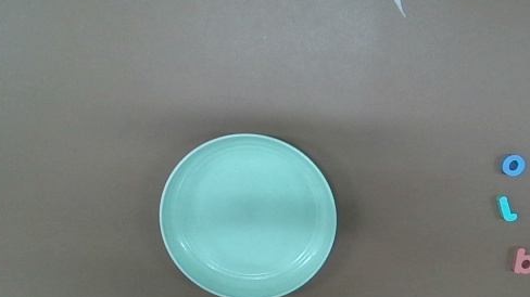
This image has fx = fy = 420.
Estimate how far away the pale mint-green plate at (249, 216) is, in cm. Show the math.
Physical size ≈ 19.8 cm
Edges: (160, 217), (336, 217)
Size in the image = 336 − 160 = 176 px
Distance from the camera = focal length × physical size ÷ size in the image = 420 × 19.8 ÷ 176 = 47.2 cm
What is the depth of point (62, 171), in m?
0.491
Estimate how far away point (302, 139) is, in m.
0.477
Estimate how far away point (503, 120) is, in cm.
46.6
